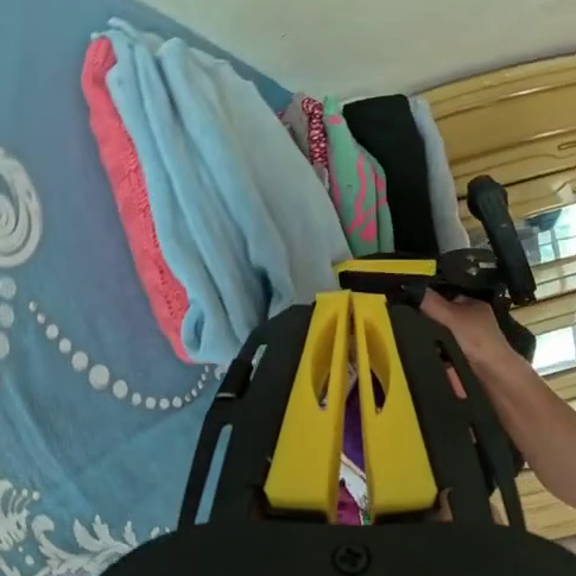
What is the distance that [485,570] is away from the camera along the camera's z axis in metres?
0.036

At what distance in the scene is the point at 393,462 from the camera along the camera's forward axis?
0.211ft

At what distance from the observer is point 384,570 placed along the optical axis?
41 millimetres

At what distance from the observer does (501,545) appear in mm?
38

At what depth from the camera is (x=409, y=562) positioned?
4.1 cm

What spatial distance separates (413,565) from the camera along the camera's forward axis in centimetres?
4.0

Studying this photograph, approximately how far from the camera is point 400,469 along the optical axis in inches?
2.47

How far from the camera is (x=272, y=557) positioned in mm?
46
